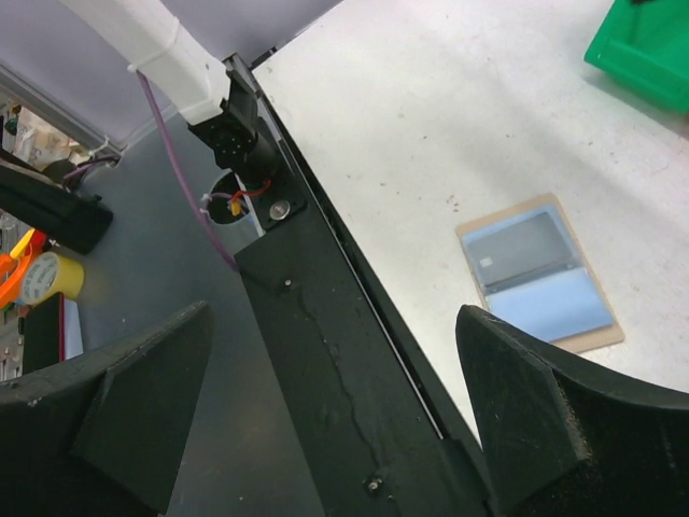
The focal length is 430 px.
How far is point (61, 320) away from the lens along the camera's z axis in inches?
24.02

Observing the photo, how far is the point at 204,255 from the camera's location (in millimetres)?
601

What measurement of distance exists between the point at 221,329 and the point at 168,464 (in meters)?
0.445

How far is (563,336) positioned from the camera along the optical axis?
0.375m

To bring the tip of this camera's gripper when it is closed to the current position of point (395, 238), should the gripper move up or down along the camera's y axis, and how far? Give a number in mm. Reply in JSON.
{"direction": "up", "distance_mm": 40}

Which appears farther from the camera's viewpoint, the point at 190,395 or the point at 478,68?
the point at 478,68

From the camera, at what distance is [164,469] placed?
0.352ft

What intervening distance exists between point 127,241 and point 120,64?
302 mm

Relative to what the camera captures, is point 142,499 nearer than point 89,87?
Yes

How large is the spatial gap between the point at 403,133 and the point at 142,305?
439 millimetres

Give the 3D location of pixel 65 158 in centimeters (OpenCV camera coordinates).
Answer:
(-54.7, -19.4, 82.8)

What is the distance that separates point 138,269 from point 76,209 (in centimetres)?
15.4

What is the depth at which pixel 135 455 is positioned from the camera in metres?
0.091

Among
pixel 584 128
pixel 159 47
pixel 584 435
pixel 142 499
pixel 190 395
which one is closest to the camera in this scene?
pixel 584 435

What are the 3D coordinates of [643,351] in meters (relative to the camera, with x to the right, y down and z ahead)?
(0.255, 0.080, 0.355)

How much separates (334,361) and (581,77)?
1.394 ft

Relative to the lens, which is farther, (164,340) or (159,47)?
(159,47)

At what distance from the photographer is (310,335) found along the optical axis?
486mm

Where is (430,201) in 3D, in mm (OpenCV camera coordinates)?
(102, -64, 491)

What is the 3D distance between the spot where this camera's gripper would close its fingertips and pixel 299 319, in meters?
0.357

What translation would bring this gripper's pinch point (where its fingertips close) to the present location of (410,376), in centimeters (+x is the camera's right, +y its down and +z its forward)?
(7.2, 10.2, 27.9)

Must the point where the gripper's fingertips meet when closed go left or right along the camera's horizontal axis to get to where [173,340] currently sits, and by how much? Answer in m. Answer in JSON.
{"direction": "left", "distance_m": 0.042}

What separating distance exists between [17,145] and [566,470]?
1009 millimetres

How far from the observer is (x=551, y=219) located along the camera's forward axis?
425mm

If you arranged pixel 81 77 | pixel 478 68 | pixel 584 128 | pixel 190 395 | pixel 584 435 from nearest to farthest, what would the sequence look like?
1. pixel 584 435
2. pixel 190 395
3. pixel 584 128
4. pixel 478 68
5. pixel 81 77

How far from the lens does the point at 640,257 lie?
1.258 ft

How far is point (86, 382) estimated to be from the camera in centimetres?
7.6
